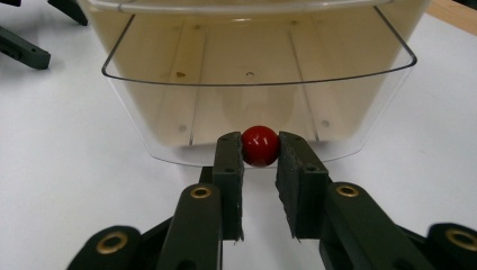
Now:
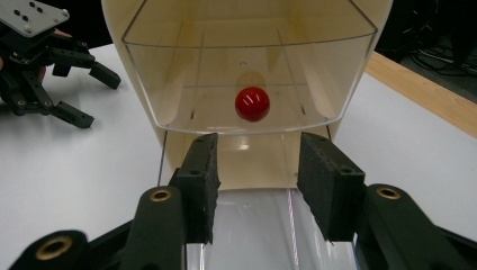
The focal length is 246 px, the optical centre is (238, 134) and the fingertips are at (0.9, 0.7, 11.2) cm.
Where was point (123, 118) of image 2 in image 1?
[91, 58]
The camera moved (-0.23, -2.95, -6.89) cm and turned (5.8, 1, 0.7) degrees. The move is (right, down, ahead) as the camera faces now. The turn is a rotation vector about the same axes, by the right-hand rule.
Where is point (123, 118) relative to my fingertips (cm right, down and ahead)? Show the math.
Match in image 1: (91, 58)
Lens distortion: small
With the camera's turn undone = (91, 58) rotated by (-5.8, -1, -0.7) degrees = (88, 86)
Disparity in x = 88 - 123 = -35 px
Pixels from centre = 88 - 238 = -150 px
Depth = (focal length * move right - pixels from centre * move ahead) / disparity = (246 * (-0.23) - (-150) * (-6.89)) / (-35) = (-56.58 - 1033.5) / (-35) = -1090.08 / (-35) = 31.1 cm
Right of the camera = (x - centre x) * depth / focal length = (123 - 238) * 31.1 / 246 = -14.5 cm
Down from the camera = (y - centre y) * depth / focal length = (118 - 134) * 31.1 / 246 = -2.0 cm
Offset = (right, down, depth) - fingertips = (-14.5, -2.0, 31.1) - (0.9, 0.7, 11.2) = (-15.4, -2.7, 19.9) cm
Between the fingers? no
